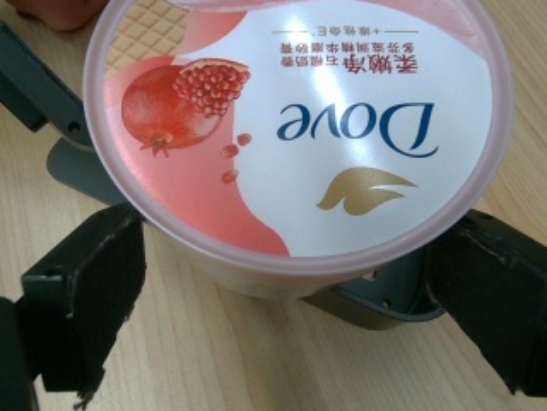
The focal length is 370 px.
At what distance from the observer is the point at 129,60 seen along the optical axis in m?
0.072

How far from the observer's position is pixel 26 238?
19.0cm

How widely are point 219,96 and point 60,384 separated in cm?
5.9

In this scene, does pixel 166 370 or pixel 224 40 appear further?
pixel 166 370

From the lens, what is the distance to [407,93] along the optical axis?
71 millimetres

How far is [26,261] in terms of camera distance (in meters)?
0.186

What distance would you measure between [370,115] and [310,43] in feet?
0.061

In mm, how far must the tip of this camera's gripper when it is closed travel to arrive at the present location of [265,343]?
93

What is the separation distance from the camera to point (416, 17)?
0.075m

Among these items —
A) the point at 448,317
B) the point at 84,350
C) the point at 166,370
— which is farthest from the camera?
the point at 448,317

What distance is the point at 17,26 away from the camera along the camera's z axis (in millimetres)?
245

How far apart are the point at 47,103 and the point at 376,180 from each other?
82 mm

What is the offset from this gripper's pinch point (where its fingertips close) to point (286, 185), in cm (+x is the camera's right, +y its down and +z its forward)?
(0.1, -1.0, -4.8)

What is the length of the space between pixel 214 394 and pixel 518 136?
9.35 inches

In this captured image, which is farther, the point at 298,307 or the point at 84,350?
the point at 298,307

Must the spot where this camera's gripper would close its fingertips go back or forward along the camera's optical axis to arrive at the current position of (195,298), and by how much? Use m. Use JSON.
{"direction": "forward", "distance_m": 0.075}

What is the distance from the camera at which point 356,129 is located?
0.226 ft

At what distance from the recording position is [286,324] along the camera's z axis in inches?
7.36

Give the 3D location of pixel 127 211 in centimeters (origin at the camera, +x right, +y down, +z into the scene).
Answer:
(-3.3, 0.1, 8.3)

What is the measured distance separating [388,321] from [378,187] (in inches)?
4.38

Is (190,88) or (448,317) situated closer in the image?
(190,88)

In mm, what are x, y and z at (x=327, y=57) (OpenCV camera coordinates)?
(10, -29, 72)

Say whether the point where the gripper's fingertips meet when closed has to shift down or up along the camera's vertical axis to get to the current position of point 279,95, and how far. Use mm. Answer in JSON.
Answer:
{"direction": "up", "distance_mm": 27}

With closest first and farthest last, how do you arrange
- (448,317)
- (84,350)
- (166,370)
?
(84,350) < (166,370) < (448,317)

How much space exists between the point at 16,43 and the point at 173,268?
12.8cm

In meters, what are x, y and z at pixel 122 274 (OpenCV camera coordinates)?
(-0.032, 0.015, 0.076)

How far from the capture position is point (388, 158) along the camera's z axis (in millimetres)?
68
